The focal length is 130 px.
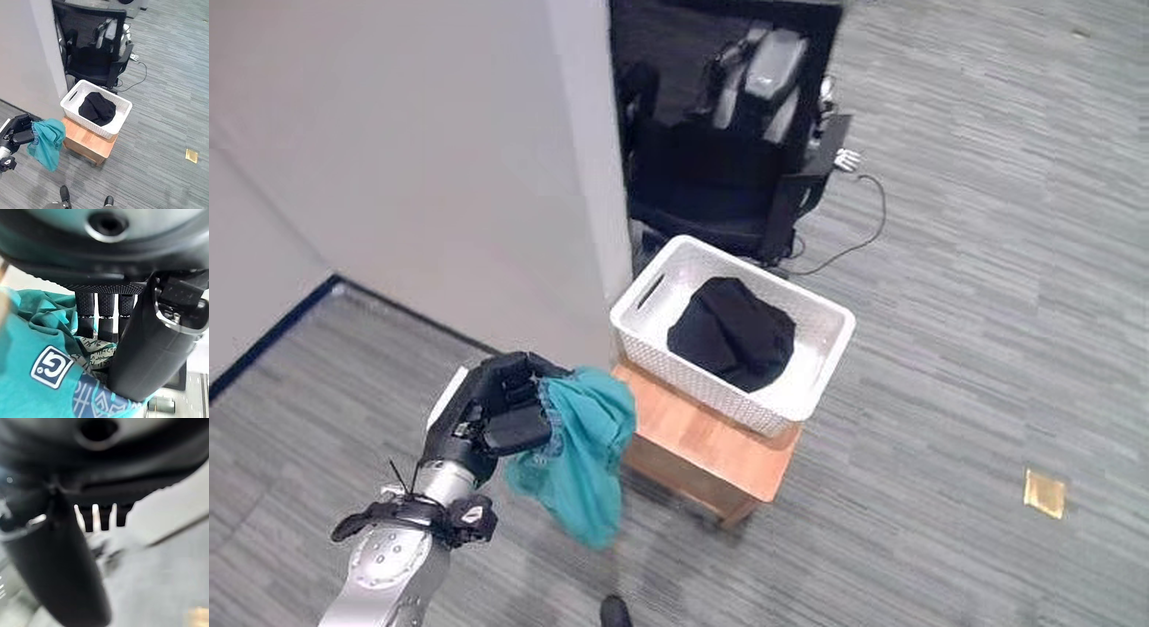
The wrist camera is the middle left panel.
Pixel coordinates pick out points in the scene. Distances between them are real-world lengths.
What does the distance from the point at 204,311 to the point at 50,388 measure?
0.104 m

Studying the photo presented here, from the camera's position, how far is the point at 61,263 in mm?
63

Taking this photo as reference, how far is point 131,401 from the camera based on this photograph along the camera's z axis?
0.303 ft

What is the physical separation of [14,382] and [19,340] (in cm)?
2.6

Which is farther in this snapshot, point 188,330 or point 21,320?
point 21,320

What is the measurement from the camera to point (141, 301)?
7.5 cm

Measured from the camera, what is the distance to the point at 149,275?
72mm

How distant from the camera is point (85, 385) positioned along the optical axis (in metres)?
0.091

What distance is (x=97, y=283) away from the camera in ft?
0.268

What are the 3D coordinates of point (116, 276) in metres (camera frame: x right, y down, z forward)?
(0.006, -0.019, 0.070)

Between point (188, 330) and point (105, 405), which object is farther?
point (105, 405)

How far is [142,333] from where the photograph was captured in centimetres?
7.3

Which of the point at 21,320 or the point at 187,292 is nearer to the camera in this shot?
the point at 187,292

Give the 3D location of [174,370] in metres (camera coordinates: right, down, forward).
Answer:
(0.044, 0.036, 0.078)

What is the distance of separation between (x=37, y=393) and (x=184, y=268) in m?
0.111

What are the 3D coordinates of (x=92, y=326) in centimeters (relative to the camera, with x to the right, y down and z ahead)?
(-1.2, 1.5, 14.9)

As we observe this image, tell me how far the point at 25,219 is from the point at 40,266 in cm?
1.9

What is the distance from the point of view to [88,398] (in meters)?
0.089

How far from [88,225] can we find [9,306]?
0.303ft

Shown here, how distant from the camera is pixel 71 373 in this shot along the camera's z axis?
0.304 feet
